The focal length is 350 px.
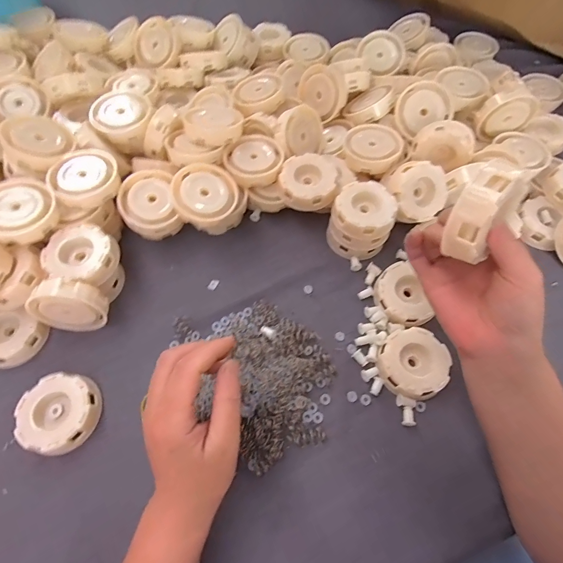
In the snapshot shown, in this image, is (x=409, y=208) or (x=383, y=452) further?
(x=409, y=208)

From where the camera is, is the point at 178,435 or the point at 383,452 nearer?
the point at 178,435

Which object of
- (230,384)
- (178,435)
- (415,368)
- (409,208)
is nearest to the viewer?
(178,435)

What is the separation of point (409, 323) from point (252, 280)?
173mm

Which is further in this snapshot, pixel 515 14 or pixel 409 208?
pixel 515 14

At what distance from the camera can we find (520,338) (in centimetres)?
22.9

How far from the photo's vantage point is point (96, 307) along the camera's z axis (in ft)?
1.068

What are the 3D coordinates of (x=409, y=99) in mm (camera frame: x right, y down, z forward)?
(152, -216, 410)

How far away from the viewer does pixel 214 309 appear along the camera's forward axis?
1.223ft

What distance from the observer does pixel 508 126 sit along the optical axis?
438mm

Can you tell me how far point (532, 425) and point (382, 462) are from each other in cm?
12.3

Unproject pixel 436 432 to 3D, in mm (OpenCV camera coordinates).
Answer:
(139, 136, 311)

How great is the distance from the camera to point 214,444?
0.222m

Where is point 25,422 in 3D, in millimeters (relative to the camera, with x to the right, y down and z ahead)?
(-222, 123, 300)

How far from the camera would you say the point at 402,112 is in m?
0.412

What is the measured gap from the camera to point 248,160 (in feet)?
1.282

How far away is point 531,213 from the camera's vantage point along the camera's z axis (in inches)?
15.79

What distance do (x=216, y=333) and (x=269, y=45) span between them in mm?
460

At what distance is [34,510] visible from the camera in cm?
28.8

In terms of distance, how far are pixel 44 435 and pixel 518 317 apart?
38.0 cm

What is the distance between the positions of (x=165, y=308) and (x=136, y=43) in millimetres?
394

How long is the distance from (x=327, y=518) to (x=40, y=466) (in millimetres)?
251

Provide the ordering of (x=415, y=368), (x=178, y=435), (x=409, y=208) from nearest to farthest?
(x=178, y=435)
(x=415, y=368)
(x=409, y=208)
